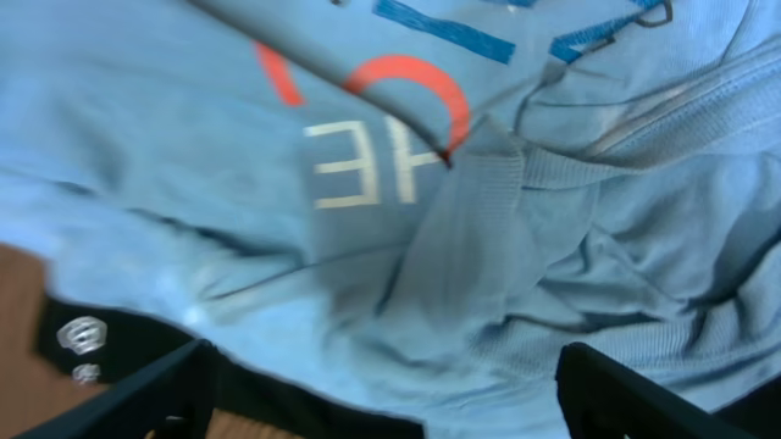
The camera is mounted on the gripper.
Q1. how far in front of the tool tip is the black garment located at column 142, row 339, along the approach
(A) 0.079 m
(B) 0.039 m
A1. (A)

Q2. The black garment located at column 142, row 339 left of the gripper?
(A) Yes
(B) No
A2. (A)

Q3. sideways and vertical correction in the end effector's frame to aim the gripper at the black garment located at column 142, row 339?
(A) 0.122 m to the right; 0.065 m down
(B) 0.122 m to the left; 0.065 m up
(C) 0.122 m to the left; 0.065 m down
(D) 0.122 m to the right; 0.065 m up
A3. (C)

